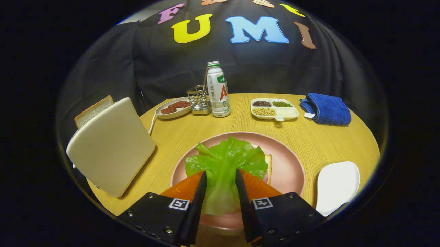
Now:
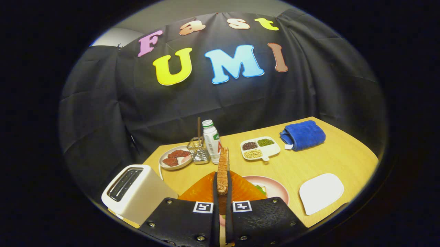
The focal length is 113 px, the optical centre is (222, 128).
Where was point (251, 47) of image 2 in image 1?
[276, 20]
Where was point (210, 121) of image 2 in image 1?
[217, 62]
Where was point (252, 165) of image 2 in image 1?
[260, 125]
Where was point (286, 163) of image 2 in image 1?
[304, 132]
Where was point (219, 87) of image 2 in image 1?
[238, 47]
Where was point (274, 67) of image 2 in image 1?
[300, 41]
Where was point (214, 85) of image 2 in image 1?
[232, 44]
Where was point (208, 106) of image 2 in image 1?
[222, 62]
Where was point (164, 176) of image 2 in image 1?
[154, 126]
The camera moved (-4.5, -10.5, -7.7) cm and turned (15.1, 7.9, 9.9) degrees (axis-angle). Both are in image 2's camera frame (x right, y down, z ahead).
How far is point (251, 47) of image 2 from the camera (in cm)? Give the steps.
Same point in image 1: (276, 20)
Lens distortion: too large to triangulate
Depth ≈ 59.3 cm
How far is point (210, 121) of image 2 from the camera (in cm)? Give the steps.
Same point in image 1: (217, 62)
Lens distortion: too large to triangulate
Depth ≈ 39.6 cm
